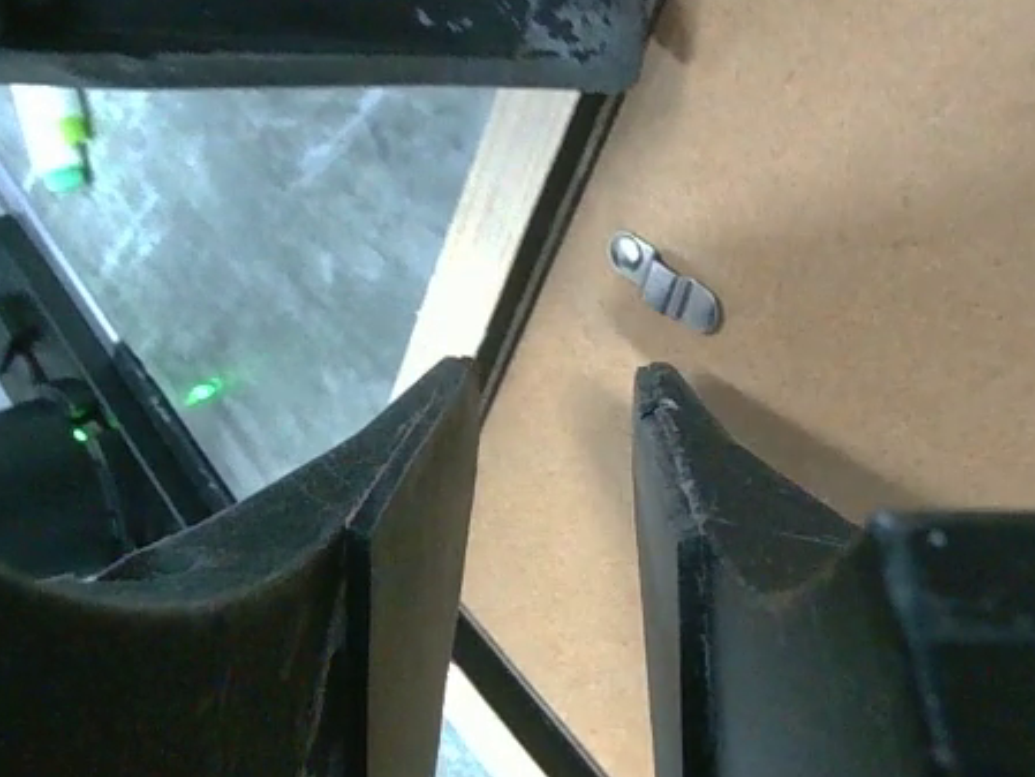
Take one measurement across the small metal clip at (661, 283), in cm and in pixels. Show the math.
Actual size ~ 2.2 cm
Edge pixels: (612, 246), (719, 327)
Size in the image = sqrt((719 - 612)**2 + (327 - 246)**2) = 134 px
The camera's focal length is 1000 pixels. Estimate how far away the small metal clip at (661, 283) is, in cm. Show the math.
Distance from the camera = focal length * actual size / size in the image = 1000 * 2.2 / 134 = 16.4 cm
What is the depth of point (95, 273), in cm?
33.0
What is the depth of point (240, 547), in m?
0.078
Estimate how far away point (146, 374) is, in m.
0.322
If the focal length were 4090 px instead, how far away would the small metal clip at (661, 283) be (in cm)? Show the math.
Distance from the camera = focal length * actual size / size in the image = 4090 * 2.2 / 134 = 67.1 cm
